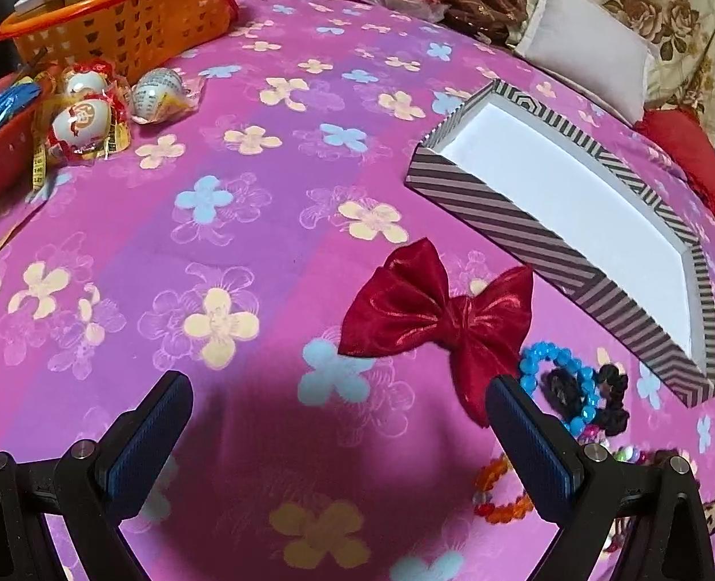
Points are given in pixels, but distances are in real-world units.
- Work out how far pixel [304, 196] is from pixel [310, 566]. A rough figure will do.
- approximately 21 cm
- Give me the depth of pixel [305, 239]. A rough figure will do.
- approximately 20 cm
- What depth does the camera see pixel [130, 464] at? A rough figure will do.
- approximately 6 cm
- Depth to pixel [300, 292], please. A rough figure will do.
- approximately 18 cm
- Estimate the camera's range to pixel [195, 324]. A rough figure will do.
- approximately 16 cm
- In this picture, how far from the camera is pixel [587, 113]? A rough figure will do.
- approximately 44 cm
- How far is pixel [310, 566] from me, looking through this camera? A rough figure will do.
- approximately 12 cm
